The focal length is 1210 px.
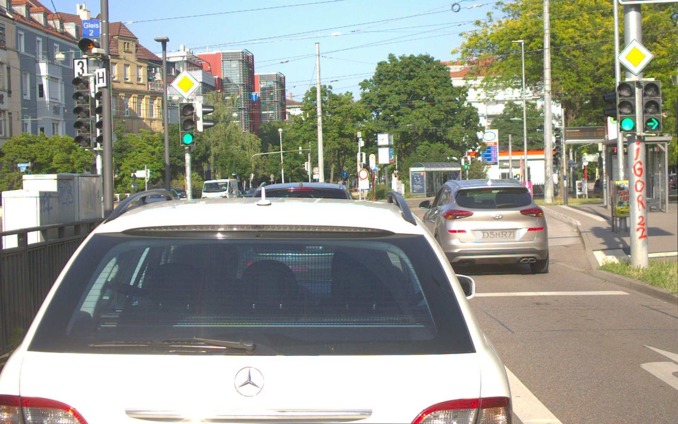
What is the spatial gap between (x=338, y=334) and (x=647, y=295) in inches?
544

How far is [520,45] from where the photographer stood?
68882 mm

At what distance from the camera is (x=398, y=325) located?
155 inches

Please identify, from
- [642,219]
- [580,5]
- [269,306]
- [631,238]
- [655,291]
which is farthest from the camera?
[580,5]

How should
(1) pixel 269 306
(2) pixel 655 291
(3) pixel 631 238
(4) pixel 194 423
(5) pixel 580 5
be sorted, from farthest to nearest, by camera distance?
(5) pixel 580 5, (3) pixel 631 238, (2) pixel 655 291, (1) pixel 269 306, (4) pixel 194 423

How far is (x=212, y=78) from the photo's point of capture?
22.9m

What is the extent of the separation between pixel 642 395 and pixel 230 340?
6046mm

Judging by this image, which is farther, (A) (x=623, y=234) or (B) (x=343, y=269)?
(A) (x=623, y=234)

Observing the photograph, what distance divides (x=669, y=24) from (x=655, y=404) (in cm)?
4679

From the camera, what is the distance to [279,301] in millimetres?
3568

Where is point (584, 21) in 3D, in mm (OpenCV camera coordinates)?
(13914, -10414, 68063)

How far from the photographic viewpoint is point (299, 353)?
3.53 m

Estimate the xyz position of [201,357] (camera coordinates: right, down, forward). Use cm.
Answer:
(-40, 44, 356)

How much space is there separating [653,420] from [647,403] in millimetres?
850

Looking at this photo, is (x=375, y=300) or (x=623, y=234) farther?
(x=623, y=234)

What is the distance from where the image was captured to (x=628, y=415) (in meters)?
8.18

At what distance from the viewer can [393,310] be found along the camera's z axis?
3645mm

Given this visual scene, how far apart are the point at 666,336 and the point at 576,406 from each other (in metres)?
4.06

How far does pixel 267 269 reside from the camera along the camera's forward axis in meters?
3.82

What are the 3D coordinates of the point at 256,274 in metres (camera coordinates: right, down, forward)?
(-0.25, 0.21, 3.81)

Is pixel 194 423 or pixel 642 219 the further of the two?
pixel 642 219

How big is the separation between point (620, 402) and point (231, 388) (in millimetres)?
5835

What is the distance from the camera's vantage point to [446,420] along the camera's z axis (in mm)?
3515
